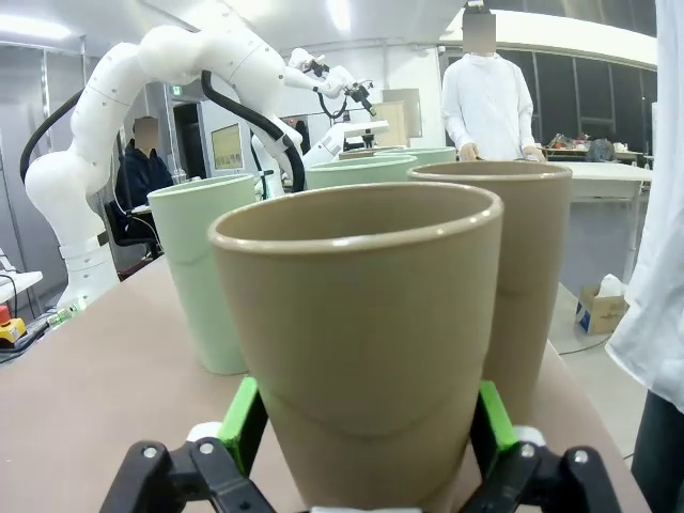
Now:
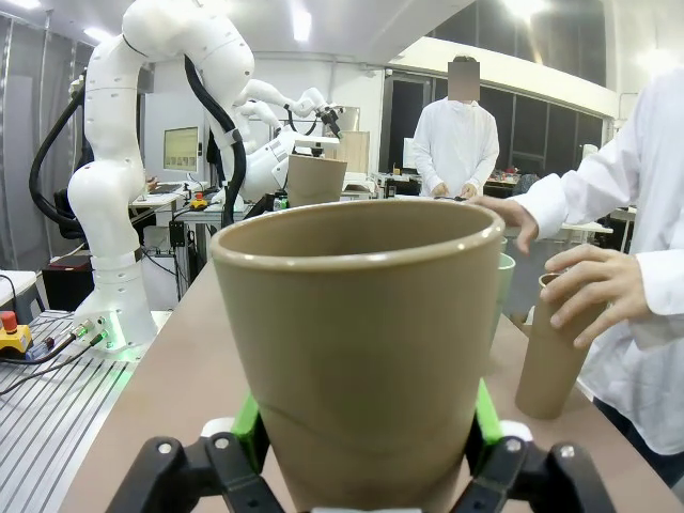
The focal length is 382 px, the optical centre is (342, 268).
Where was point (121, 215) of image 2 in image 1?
[80, 202]
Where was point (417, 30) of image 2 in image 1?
[457, 0]
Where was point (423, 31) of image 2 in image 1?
[464, 0]
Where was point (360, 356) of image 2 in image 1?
moved
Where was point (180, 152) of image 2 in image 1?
[227, 151]
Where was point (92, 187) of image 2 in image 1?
[46, 177]
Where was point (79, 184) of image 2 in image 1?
[34, 175]
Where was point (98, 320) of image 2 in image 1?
[70, 307]
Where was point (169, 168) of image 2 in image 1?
[220, 168]
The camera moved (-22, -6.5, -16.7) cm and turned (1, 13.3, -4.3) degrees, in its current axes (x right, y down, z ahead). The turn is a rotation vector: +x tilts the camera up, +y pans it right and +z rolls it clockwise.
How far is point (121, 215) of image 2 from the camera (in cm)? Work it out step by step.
Match in image 1: (80, 202)
Lens distortion: too large to triangulate
Depth ≈ 67.0 cm
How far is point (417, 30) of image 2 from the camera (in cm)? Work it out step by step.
Match in image 1: (457, 0)
Lens distortion: too large to triangulate
Depth ≈ 428.7 cm
